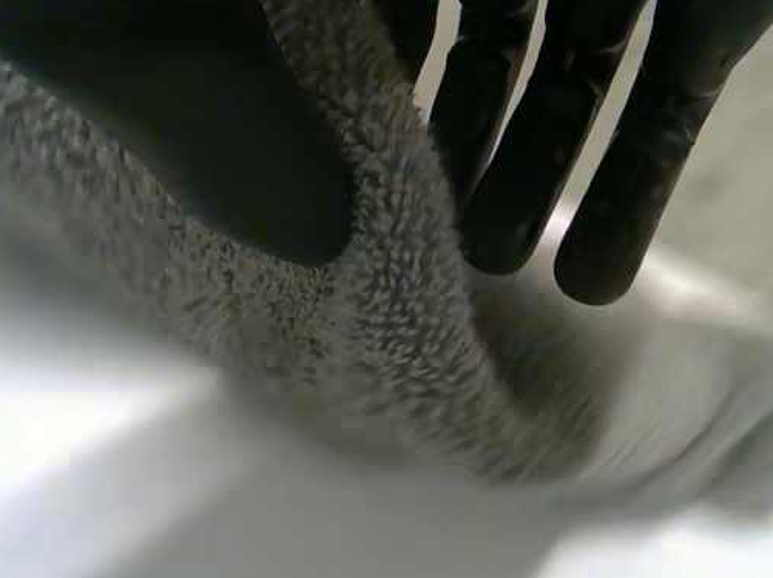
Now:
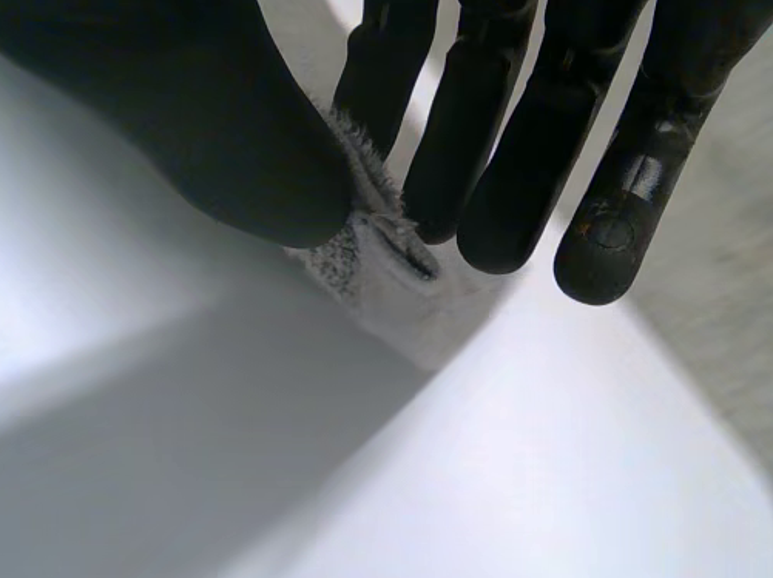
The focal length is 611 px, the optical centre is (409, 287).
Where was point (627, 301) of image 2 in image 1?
out of view
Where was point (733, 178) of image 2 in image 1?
out of view
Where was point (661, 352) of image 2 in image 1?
out of view
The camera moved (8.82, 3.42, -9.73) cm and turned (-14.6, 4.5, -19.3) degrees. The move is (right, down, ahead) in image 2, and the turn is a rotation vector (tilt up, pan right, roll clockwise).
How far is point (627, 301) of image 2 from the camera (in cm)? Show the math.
Match in image 1: out of view, so can't triangulate
Depth ≈ 64.3 cm
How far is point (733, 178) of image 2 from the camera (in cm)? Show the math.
Match in image 1: out of view, so can't triangulate
Depth ≈ 56.6 cm
